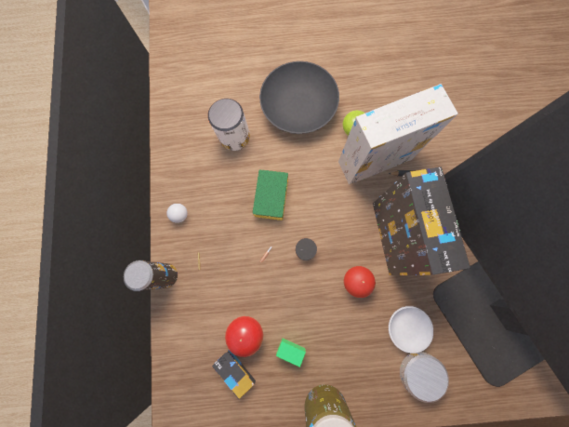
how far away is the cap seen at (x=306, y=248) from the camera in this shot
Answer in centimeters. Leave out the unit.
67.1
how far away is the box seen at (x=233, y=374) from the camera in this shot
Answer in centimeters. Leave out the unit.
62.8
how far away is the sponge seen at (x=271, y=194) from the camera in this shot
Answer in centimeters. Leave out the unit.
68.2
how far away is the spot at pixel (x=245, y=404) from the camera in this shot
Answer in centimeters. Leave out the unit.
63.9
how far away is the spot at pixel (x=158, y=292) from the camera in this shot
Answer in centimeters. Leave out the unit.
68.6
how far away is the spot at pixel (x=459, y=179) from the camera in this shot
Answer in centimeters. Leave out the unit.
51.9
